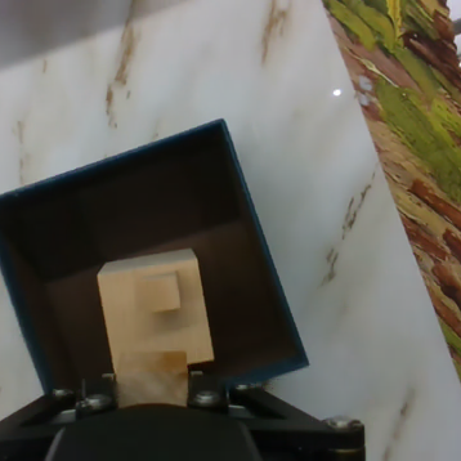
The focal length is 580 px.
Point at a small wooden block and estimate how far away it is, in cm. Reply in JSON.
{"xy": [156, 287], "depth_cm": 31.3}
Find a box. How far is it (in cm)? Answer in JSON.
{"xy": [156, 198], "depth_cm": 38.8}
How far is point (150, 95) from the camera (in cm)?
38.7
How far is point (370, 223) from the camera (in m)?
0.388
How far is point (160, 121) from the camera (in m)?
0.388
